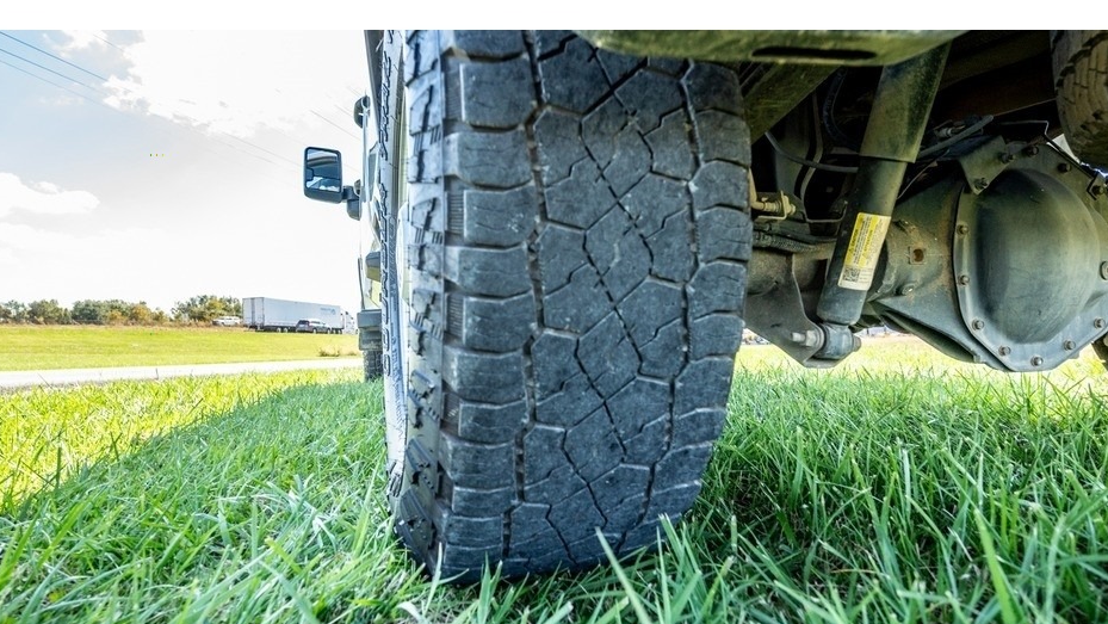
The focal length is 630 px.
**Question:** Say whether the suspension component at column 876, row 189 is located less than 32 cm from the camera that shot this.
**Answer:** no

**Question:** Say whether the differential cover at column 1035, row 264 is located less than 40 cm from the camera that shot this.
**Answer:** no

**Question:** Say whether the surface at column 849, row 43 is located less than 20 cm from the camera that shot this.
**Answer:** no

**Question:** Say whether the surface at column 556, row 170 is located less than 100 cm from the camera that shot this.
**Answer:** yes

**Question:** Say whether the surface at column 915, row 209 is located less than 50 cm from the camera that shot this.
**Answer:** no

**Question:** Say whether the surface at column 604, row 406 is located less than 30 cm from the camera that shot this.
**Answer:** no

